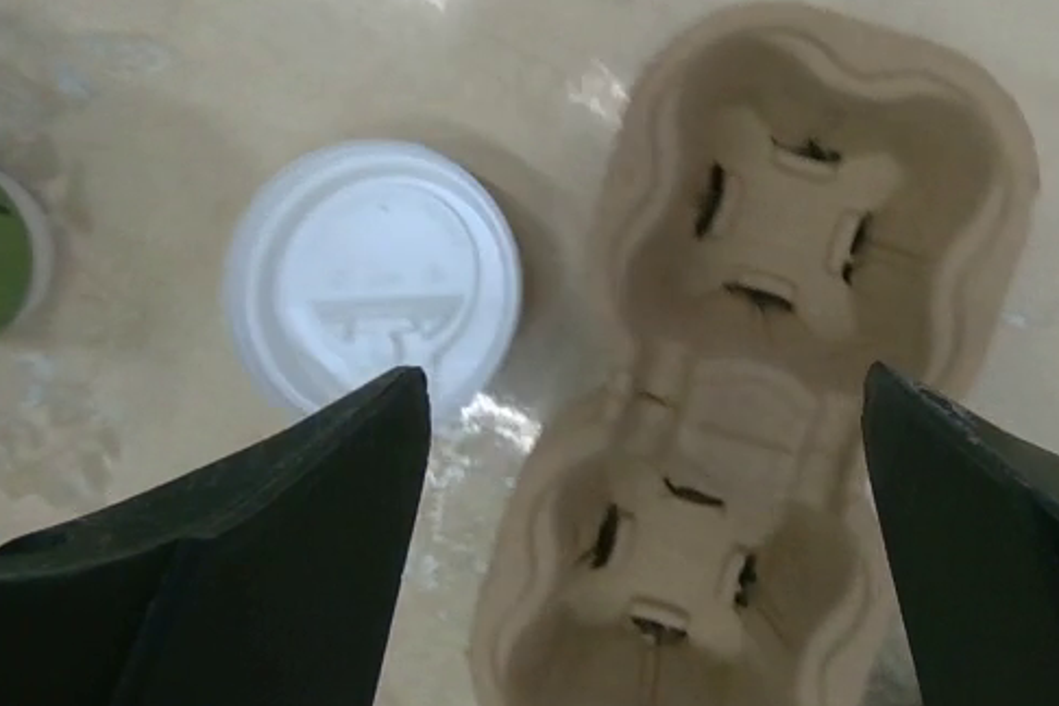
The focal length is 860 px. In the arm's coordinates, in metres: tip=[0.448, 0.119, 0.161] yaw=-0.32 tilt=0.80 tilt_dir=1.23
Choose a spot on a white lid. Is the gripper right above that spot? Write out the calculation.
White lid: pixel (375, 256)
Going straight down, the gripper lands at: (640, 329)
Offset right in the picture ~ -0.084 m
Offset up in the picture ~ 0.016 m
Picture right, in the arm's axes = (cos(yaw), sin(yaw)) = (cos(-0.32), sin(-0.32)) = (0.949, -0.315)
Picture up, in the arm's axes = (-sin(yaw), cos(yaw)) = (0.315, 0.949)
Move = offset right * picture right + offset up * picture up = -0.084 * (0.949, -0.315) + 0.016 * (0.315, 0.949) = (-0.075, 0.042) m
Target = tip + move = (0.448, 0.119) + (-0.075, 0.042) = (0.373, 0.161) m
Length of the move = sqrt((-0.075)**2 + 0.042**2) = 0.086 m
Lined up (within 0.02 m)? 0.086 >= 0.02, so no
